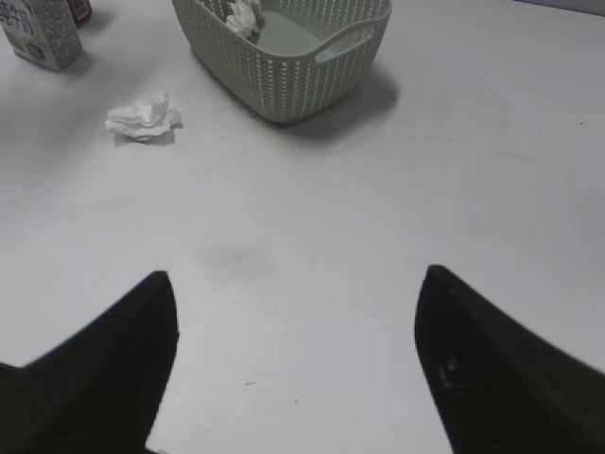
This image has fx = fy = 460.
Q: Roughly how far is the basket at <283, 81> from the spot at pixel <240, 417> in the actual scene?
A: 0.255 meters
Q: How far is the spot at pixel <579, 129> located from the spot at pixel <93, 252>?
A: 0.455 meters
